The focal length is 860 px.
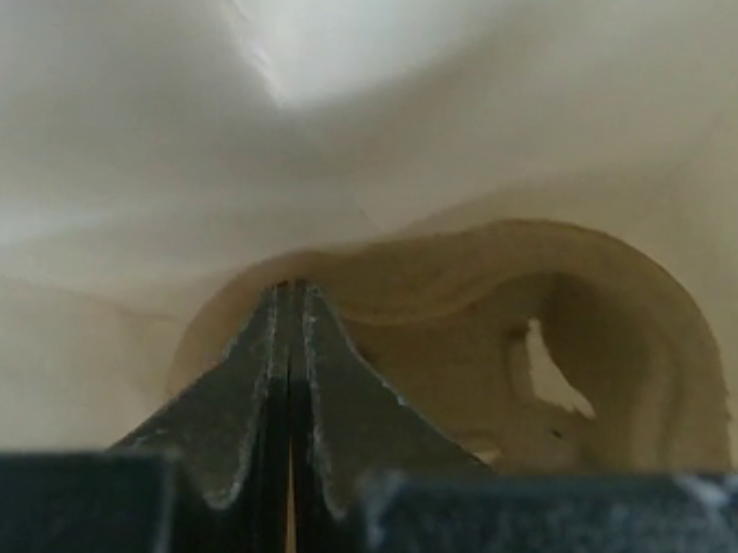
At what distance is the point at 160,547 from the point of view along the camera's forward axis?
36 mm

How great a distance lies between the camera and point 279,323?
0.416 ft

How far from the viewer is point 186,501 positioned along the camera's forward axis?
4.0 cm

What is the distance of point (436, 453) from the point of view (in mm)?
84

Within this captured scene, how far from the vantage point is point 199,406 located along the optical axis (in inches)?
3.71

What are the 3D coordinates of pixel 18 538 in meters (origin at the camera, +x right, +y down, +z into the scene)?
(-0.013, 0.010, 0.032)

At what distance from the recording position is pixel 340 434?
87 mm

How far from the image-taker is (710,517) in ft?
0.114

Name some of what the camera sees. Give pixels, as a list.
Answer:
- pulp tray [617, 327]

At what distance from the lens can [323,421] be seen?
0.298 feet
